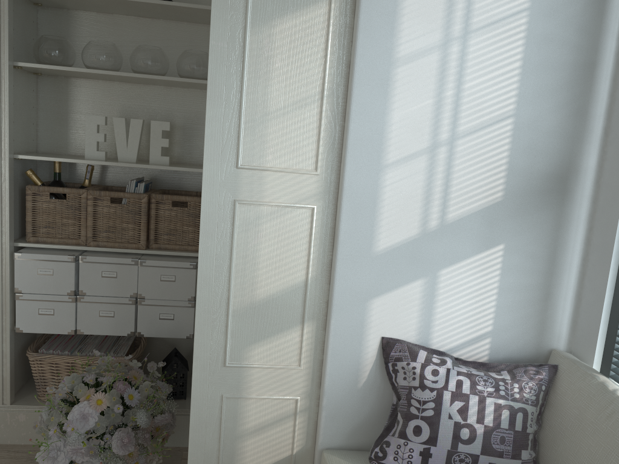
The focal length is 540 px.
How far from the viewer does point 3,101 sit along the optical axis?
2.35m

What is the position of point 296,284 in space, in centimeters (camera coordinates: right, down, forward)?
(-4, 16, 163)

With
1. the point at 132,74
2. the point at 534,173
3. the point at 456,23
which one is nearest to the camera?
the point at 456,23

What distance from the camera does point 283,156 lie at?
1.56 meters

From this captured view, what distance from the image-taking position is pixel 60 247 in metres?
2.52

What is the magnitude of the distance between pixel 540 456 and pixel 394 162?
3.14ft

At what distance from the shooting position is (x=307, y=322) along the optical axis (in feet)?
5.42

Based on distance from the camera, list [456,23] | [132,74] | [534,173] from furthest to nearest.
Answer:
[132,74], [534,173], [456,23]

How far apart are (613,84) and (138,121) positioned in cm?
197

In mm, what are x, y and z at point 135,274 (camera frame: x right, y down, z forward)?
(-818, 200, 2515)

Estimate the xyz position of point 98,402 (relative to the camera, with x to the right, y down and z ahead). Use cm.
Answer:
(-79, 64, 201)

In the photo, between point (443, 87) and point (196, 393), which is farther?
point (196, 393)

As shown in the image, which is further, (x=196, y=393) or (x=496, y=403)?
(x=196, y=393)

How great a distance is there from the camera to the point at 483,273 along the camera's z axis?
1.65 metres

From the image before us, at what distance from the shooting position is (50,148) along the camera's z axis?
9.05ft

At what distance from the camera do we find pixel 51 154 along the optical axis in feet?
8.69

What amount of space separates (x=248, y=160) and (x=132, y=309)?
4.33ft

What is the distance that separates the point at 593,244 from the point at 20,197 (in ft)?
8.08

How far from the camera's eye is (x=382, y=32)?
1498mm

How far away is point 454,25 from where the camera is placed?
152 cm

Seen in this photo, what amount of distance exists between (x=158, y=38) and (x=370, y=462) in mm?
2235

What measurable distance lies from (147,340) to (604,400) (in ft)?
7.24

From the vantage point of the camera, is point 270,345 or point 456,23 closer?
point 456,23
